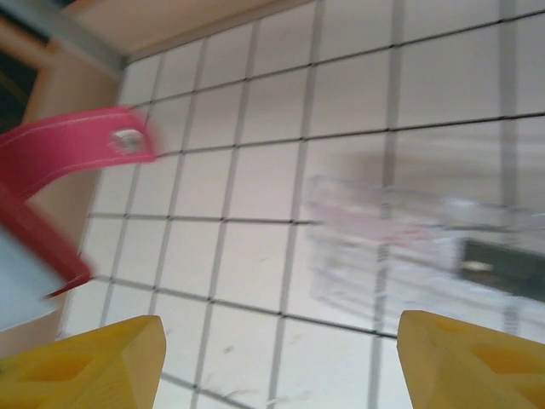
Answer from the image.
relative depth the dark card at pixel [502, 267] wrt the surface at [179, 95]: -33 cm.
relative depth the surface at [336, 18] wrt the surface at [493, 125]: 12 cm.
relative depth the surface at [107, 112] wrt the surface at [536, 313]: -14 cm.
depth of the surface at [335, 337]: 32 cm.
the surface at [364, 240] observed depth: 33 cm.
